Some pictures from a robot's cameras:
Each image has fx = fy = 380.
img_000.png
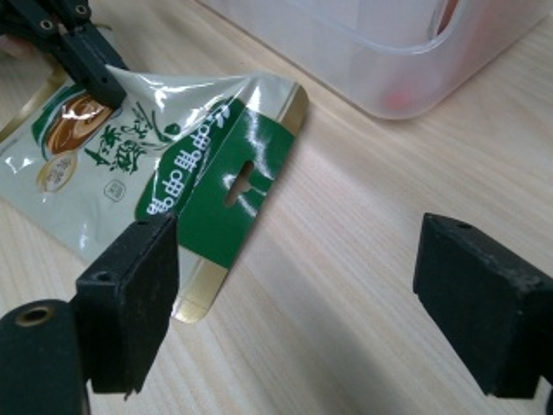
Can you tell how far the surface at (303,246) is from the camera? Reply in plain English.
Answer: 16.4 cm from the camera.
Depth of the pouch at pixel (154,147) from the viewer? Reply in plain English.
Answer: It's about 19.1 cm away.
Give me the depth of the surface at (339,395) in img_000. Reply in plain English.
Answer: Somewhere near 13.3 cm.
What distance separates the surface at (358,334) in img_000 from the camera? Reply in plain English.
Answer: The camera is 14.3 cm from the surface at (358,334) in img_000.
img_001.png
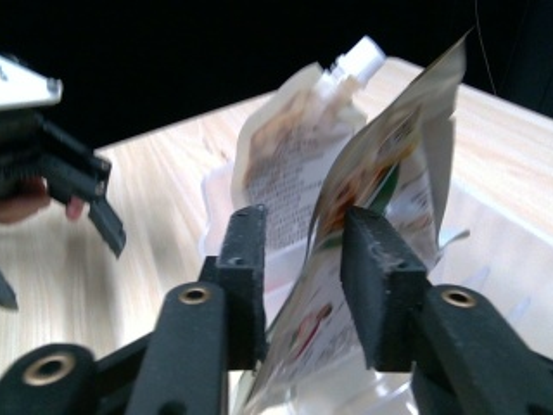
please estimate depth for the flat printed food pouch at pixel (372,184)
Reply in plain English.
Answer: Approximately 10.1 cm.
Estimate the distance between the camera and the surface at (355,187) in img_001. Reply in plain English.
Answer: I'd estimate 9.8 cm.
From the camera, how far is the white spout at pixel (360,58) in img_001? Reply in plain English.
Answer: It's 20.4 cm away.
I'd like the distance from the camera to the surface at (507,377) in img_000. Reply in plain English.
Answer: Around 7.0 cm.
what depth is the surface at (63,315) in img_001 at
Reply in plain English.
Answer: About 29.4 cm from the camera.
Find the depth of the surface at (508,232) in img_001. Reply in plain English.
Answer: The surface at (508,232) in img_001 sits about 19.8 cm away.
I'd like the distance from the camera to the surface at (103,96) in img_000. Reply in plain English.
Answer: I'd say 19.8 cm.
